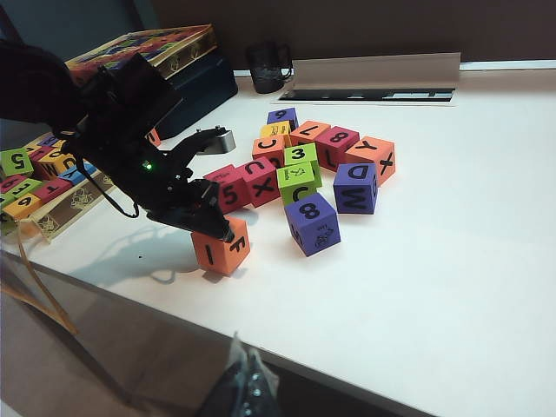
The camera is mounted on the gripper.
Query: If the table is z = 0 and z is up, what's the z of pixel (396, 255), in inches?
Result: Around 0.0 in.
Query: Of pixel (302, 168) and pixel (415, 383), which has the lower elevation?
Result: Pixel (415, 383).
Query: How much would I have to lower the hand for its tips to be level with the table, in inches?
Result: Around 10.7 in.
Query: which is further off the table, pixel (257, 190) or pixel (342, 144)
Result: Pixel (342, 144).
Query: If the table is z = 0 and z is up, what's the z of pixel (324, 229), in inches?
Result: Around 1.3 in.
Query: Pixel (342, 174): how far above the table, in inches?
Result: Around 1.9 in.
